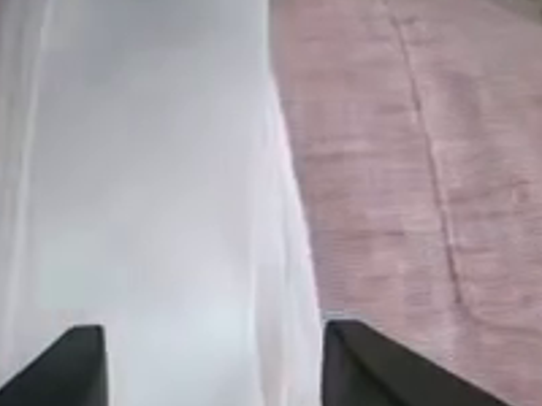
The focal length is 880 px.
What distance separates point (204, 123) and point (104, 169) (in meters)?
0.021

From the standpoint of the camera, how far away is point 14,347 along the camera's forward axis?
0.149 metres

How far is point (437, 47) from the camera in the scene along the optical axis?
0.710ft

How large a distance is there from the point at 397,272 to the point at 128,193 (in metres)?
0.064

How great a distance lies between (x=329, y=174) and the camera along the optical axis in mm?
193

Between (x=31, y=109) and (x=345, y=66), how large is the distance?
0.077 m

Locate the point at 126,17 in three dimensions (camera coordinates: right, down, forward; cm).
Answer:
(-2.8, -3.5, 16.5)

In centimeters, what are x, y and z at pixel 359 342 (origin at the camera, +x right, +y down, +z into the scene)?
(0.9, 1.6, 10.1)

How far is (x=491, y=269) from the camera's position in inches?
7.88

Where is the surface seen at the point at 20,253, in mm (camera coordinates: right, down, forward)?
(-45, 9, 152)

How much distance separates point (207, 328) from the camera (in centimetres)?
15.8

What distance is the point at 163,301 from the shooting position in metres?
0.157

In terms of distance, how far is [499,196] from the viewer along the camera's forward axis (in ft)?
0.677

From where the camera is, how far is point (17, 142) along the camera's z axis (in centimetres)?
15.5

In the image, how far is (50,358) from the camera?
9.1 centimetres
